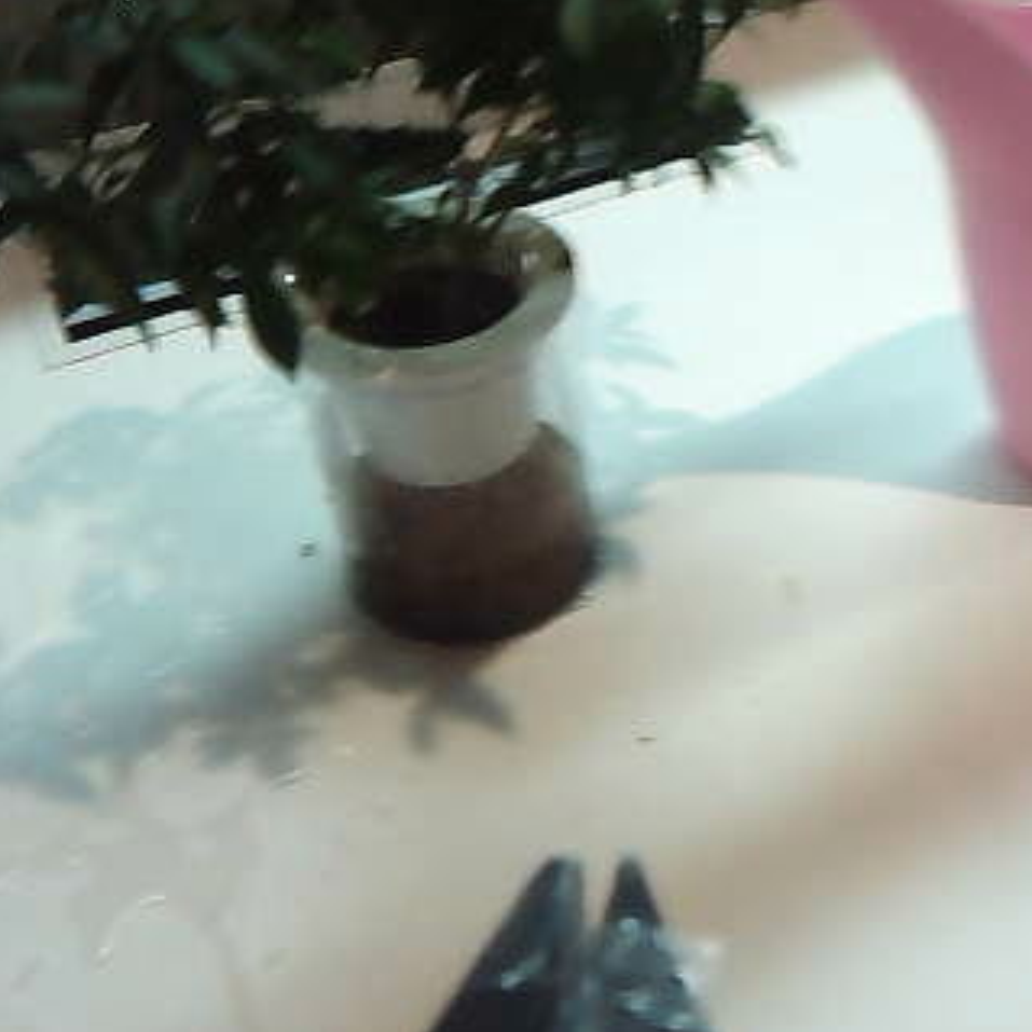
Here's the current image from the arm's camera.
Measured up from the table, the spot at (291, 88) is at 25 cm.
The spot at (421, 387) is 13 cm above the table.
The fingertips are 35 cm off the table.
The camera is 44 cm above the table.
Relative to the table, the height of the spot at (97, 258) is 23 cm.
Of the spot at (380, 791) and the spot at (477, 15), the spot at (380, 791) is lower.
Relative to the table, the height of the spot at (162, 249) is 23 cm.
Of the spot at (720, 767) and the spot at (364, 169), the spot at (720, 767) is lower.
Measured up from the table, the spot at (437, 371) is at 13 cm.
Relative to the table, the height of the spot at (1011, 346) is 8 cm.
